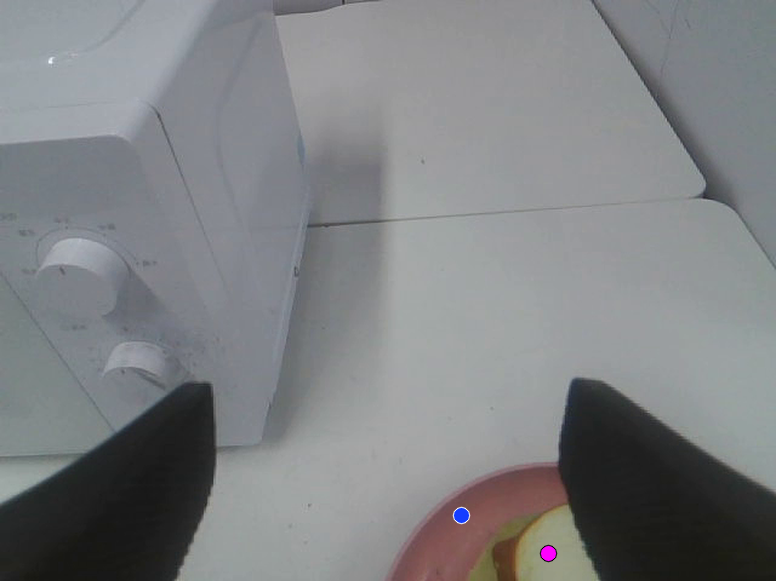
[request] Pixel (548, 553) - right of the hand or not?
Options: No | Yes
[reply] Yes
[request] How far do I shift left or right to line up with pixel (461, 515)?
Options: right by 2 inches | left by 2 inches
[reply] right by 2 inches
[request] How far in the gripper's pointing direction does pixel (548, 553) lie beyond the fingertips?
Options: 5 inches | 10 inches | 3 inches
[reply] 5 inches
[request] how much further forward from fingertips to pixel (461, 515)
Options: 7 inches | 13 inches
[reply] 7 inches
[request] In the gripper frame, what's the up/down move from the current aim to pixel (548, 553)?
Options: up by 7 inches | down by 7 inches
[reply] down by 7 inches
